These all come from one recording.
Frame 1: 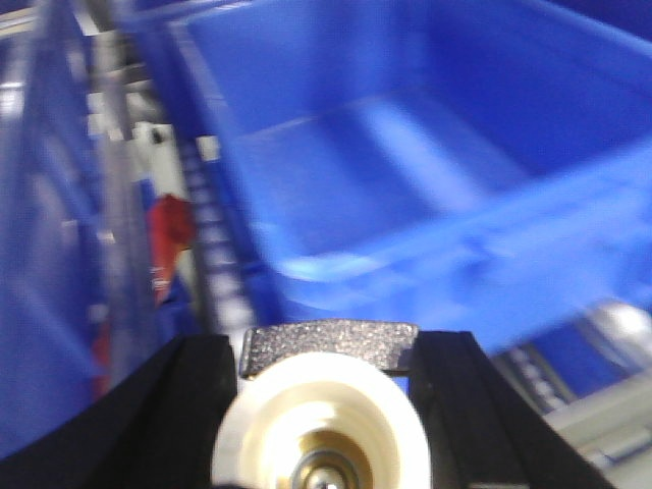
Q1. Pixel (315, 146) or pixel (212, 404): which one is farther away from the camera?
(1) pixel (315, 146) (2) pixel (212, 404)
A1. (1) pixel (315, 146)

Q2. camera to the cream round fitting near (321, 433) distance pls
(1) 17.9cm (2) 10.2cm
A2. (2) 10.2cm

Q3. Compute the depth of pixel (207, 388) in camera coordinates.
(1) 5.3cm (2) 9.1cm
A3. (2) 9.1cm

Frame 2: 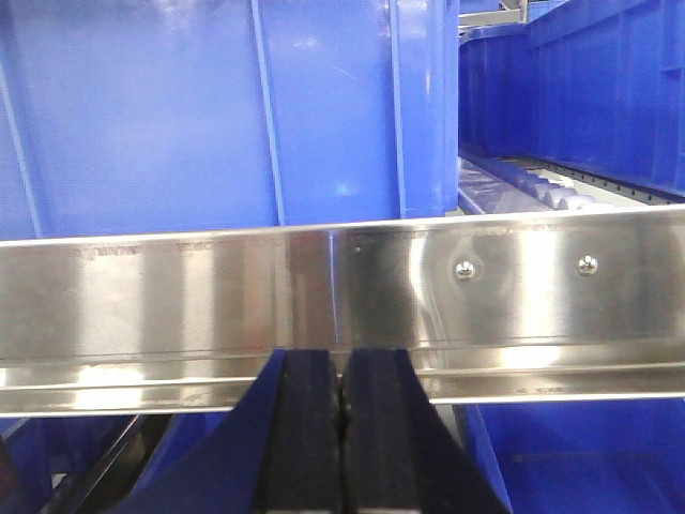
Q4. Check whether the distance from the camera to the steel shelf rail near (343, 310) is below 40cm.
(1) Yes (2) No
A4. (1) Yes

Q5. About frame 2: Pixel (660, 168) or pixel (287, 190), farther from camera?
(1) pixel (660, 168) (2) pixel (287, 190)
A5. (1) pixel (660, 168)

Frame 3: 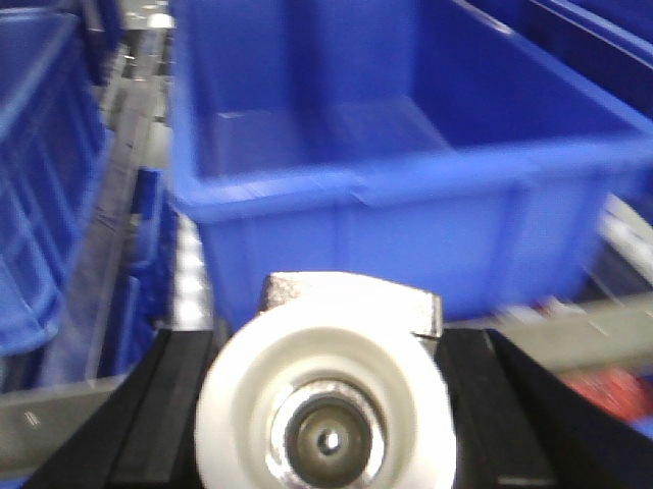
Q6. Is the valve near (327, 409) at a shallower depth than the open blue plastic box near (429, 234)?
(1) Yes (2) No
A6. (1) Yes

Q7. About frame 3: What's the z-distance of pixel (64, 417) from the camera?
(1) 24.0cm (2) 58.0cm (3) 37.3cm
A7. (3) 37.3cm

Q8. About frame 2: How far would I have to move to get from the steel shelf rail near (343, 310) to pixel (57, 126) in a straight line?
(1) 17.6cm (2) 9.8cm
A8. (1) 17.6cm

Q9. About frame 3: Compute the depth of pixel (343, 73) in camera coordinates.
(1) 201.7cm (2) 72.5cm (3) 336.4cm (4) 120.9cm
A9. (2) 72.5cm

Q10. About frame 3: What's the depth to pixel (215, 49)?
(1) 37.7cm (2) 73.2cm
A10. (2) 73.2cm

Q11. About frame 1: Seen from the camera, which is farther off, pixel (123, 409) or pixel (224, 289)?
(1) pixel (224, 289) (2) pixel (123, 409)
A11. (1) pixel (224, 289)

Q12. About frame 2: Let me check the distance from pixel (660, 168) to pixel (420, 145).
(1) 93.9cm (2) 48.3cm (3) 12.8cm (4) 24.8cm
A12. (4) 24.8cm

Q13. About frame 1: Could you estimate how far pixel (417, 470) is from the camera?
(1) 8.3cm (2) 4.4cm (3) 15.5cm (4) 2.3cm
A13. (1) 8.3cm

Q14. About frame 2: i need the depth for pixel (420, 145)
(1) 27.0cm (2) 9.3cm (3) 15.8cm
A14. (1) 27.0cm

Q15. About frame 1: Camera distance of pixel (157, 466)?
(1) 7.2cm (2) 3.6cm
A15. (1) 7.2cm

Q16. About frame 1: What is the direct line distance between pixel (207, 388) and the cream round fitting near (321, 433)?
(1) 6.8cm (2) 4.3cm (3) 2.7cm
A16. (3) 2.7cm

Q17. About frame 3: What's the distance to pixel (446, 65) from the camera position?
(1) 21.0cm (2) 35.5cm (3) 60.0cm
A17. (3) 60.0cm

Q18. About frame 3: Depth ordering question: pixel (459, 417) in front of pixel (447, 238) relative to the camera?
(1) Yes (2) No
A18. (1) Yes

